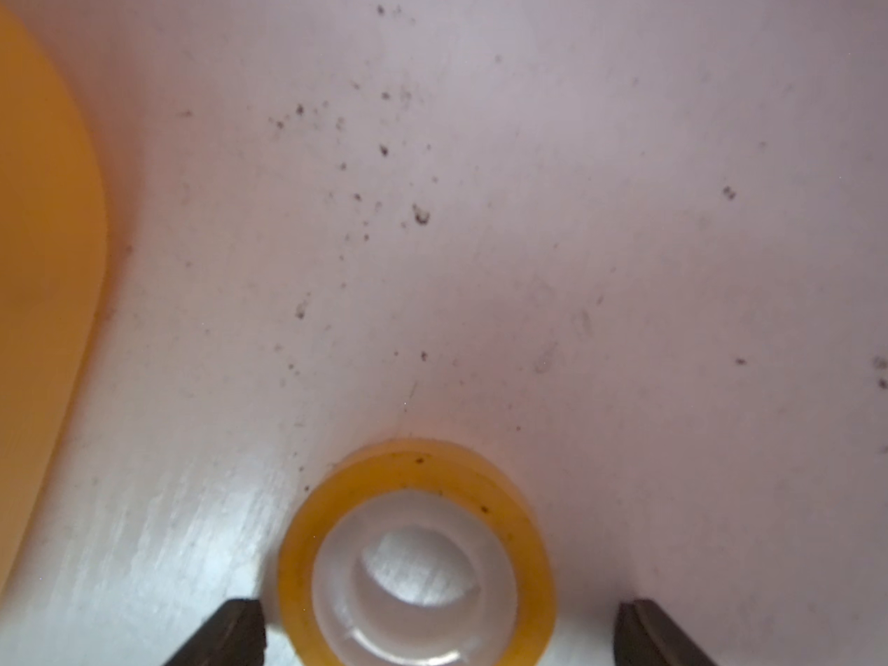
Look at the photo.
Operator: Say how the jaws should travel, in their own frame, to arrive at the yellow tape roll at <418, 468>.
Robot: left 0.3 inches, up 1.3 inches, forward 0.3 inches
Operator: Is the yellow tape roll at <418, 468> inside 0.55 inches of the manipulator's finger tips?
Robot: no
